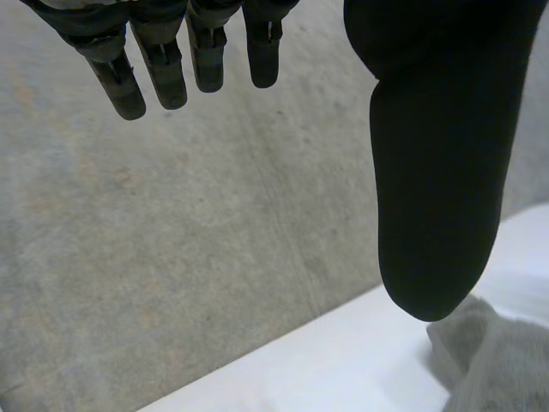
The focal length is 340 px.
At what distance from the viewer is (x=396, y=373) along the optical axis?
1.572 ft

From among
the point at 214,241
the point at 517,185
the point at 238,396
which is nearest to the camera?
the point at 238,396

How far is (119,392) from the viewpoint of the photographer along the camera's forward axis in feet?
2.001

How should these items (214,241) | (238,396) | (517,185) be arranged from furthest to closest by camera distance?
1. (517,185)
2. (214,241)
3. (238,396)

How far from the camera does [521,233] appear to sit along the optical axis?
748mm

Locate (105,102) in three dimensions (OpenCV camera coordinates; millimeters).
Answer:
(-302, -190, 597)

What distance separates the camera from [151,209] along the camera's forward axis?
24.41 inches

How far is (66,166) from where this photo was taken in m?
0.583

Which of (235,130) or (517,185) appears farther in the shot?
(517,185)

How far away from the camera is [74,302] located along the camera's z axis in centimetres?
58.9

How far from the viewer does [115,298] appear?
0.606 meters

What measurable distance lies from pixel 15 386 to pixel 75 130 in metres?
0.449

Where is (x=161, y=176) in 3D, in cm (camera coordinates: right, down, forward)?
(-21.1, -6.0, 62.4)

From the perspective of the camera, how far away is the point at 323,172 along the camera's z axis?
2.326 feet

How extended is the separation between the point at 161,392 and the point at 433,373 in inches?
18.84

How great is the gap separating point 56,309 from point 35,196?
19.8 centimetres

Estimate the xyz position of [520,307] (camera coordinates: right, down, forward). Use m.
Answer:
(0.393, 0.159, 0.535)

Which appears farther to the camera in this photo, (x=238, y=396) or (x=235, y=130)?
(x=235, y=130)

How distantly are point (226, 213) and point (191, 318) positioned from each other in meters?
0.212

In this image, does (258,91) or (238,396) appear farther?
(258,91)

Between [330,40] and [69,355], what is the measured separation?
2.595 ft

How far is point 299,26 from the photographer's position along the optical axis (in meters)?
0.693

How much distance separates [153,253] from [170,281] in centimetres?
6.0
